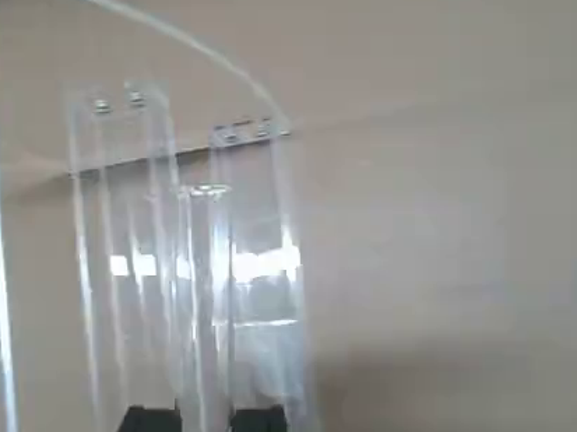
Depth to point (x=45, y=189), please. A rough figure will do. About 0.37m.
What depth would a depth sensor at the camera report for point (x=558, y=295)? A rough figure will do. About 0.33m.
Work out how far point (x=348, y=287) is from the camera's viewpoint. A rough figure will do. About 0.34m.
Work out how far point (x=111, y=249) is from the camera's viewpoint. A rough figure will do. About 0.36m.
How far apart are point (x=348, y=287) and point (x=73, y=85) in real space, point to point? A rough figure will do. About 0.24m.
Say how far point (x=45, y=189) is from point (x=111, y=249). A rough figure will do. About 0.07m.
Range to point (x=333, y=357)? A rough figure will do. About 0.34m.
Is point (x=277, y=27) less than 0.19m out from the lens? No.
